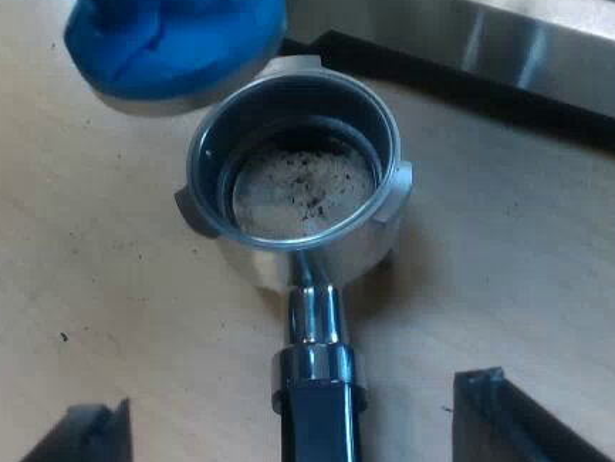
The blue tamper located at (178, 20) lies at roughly 19 centimetres from the camera.
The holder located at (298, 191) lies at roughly 26 centimetres from the camera.
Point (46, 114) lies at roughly 36 centimetres from the camera.
